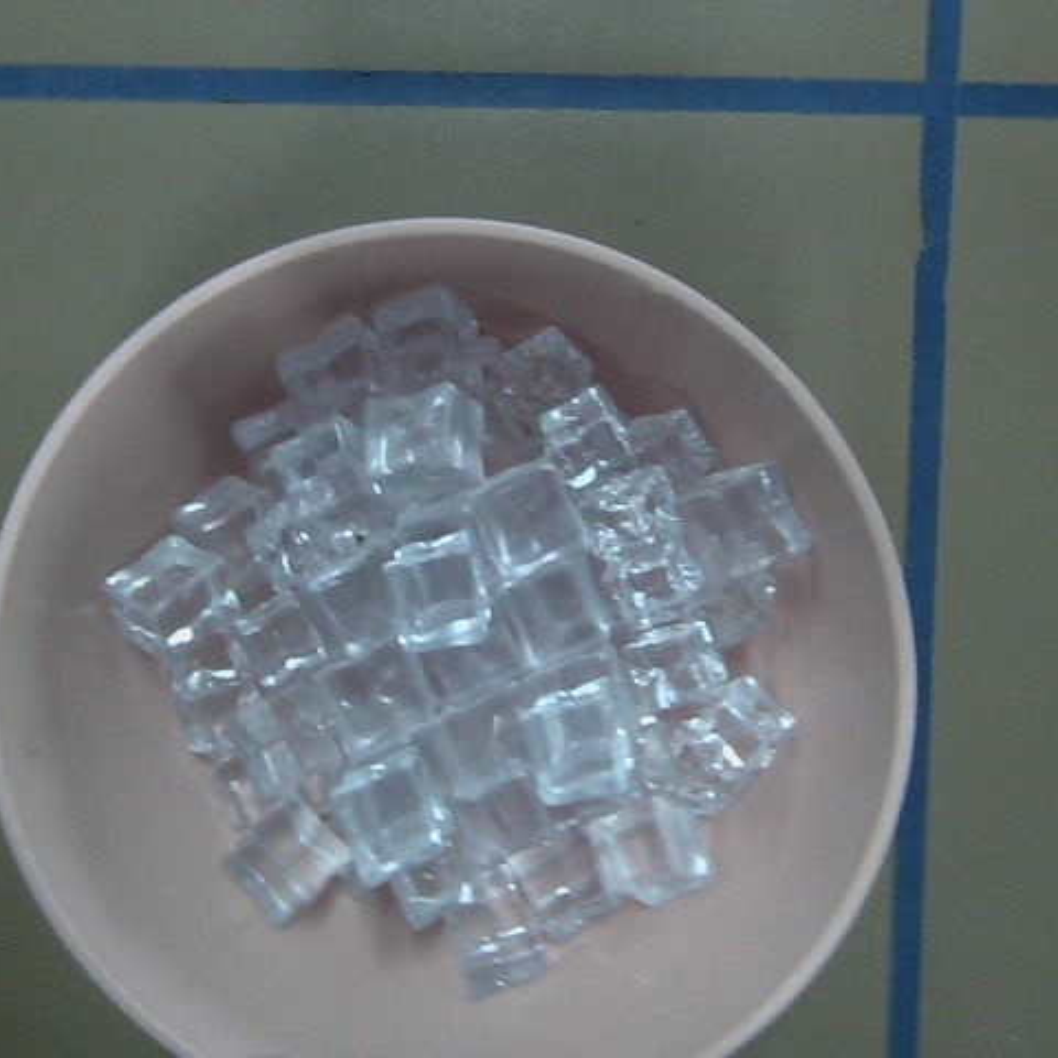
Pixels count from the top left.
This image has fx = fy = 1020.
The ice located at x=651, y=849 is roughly 2.8 cm across.
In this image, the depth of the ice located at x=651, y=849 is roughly 27.0 cm.
